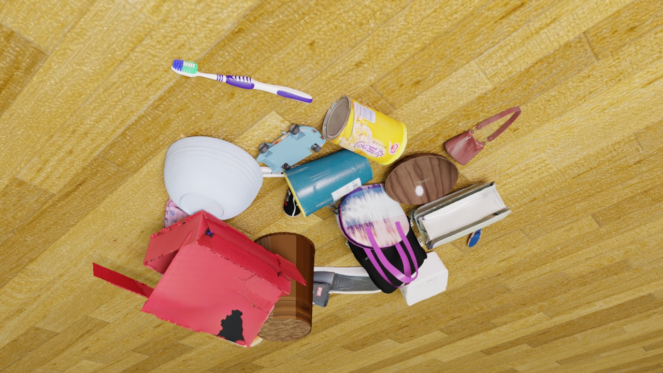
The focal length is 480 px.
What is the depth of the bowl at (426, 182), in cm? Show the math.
Opposite edges: (386, 178), (457, 178)
Actual size ≈ 11.7 cm
Apparent size = 457 - 386 = 71 px
Depth = focal length * actual size / apparent size = 480 * 11.7 / 71 = 79.1 cm
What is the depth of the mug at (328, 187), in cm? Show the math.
Opposite edges: (293, 197), (366, 158)
Actual size ≈ 12.6 cm
Apparent size = sqrt((366 - 293)^2 + (197 - 158)^2) = 83 px
Depth = focal length * actual size / apparent size = 480 * 12.6 / 83 = 72.9 cm
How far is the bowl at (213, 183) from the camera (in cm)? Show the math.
Opposite edges: (163, 177), (263, 177)
Actual size ≈ 14.9 cm
Apparent size = 263 - 163 = 100 px
Depth = focal length * actual size / apparent size = 480 * 14.9 / 100 = 71.5 cm
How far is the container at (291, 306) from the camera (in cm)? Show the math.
Opposite edges: (285, 232), (289, 341)
Actual size ≈ 20.6 cm
Apparent size = sqrt((289 - 285)^2 + (341 - 232)^2) = 109 px
Depth = focal length * actual size / apparent size = 480 * 20.6 / 109 = 90.7 cm
